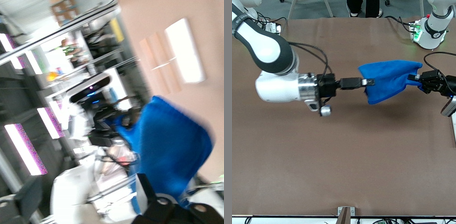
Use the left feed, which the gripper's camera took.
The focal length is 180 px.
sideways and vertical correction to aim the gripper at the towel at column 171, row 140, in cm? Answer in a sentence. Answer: In the wrist camera view, aligning the jaws with the towel at column 171, row 140 takes a move of 8.6 cm right and 2.8 cm up.
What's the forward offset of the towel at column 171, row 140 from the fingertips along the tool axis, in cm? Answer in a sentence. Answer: Along where the gripper points, the separation between its tips and the towel at column 171, row 140 is 2.6 cm.
